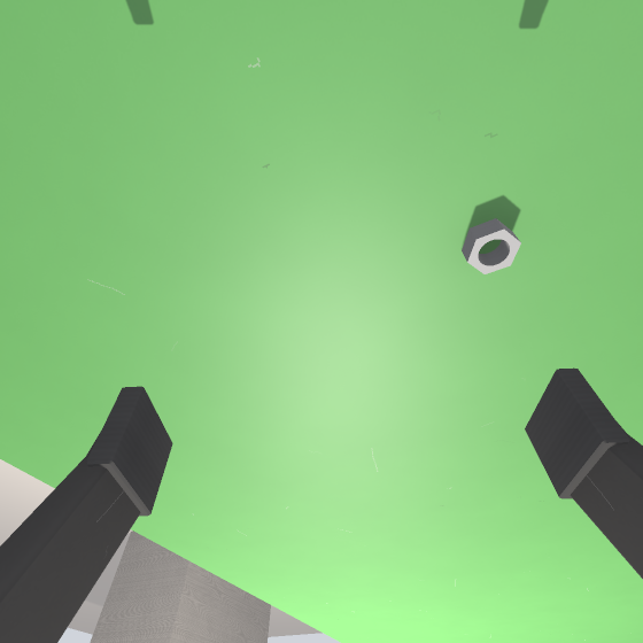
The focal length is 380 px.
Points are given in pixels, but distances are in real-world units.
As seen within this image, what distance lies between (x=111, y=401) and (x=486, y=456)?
0.27 m

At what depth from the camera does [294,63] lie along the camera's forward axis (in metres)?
0.13

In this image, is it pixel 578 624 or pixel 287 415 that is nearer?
pixel 287 415

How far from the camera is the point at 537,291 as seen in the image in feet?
0.61

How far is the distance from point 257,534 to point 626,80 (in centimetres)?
43.3

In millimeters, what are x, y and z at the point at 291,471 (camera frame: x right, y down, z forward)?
(-24, 120, 305)

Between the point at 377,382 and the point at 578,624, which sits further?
the point at 578,624

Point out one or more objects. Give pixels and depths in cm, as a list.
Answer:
- nut (496, 255): 16.9 cm

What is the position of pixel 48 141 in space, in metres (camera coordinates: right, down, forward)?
(-0.104, -0.069, 0.145)

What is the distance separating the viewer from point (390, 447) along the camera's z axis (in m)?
0.28

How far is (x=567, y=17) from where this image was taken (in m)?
0.12

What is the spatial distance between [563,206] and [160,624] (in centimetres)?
238.1

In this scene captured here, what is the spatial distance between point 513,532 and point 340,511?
0.18m

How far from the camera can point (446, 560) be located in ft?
1.42

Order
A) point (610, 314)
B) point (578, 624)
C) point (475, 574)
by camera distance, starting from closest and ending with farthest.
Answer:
point (610, 314), point (475, 574), point (578, 624)

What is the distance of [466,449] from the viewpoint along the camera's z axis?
11.03 inches

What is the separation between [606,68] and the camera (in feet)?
0.42

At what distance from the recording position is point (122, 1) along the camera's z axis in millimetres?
118
